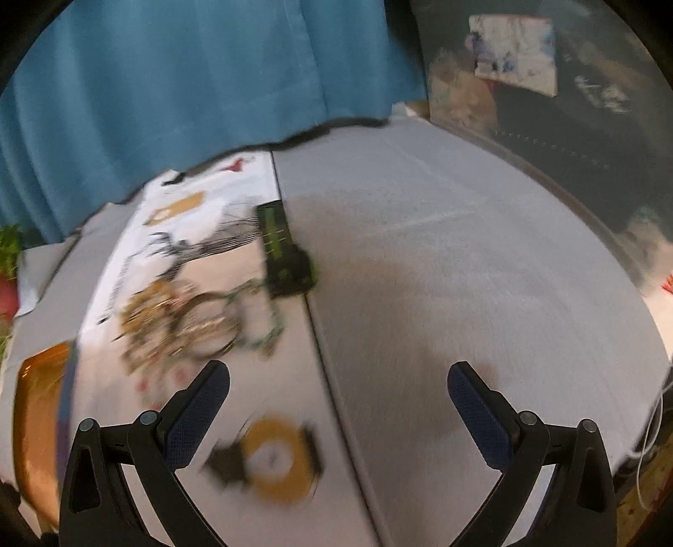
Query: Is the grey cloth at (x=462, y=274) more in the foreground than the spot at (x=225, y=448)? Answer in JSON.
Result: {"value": false}
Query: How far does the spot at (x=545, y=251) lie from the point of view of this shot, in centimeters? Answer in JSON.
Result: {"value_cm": 19}
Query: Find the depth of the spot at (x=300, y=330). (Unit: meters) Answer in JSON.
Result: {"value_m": 0.18}
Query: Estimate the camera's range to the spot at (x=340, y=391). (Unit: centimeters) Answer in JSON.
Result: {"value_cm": 15}
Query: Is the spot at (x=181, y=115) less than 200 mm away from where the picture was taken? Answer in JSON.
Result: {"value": false}
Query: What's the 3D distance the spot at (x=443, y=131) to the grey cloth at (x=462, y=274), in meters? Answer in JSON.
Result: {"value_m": 0.39}
